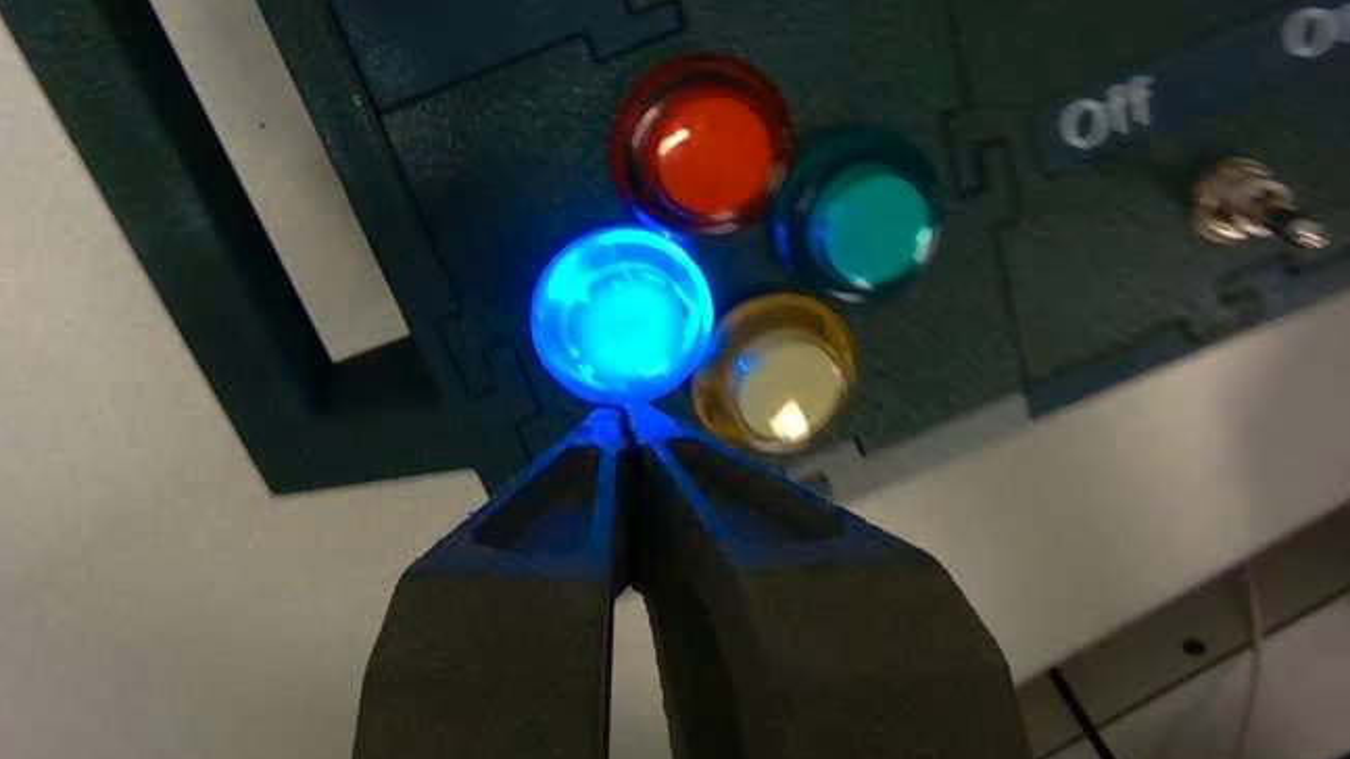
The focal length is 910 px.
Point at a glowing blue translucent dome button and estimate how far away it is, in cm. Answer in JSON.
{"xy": [624, 315], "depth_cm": 15.8}
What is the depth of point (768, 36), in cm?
15.5
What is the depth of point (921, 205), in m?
0.159
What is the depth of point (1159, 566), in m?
0.322
